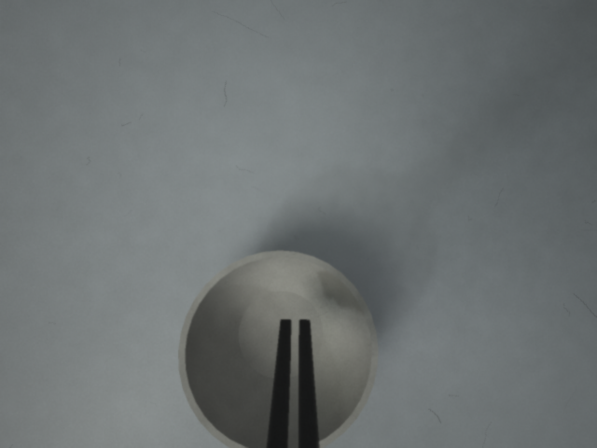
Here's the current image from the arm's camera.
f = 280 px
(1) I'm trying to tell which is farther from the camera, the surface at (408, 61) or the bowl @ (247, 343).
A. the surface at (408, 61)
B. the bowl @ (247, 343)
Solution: A
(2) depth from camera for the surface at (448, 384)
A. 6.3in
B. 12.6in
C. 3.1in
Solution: A
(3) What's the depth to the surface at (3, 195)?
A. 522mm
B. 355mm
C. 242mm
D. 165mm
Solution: D
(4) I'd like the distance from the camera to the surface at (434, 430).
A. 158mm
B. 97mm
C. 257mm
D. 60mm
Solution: A
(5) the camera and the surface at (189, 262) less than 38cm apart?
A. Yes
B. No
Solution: A
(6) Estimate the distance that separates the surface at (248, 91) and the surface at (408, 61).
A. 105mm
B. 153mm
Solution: A
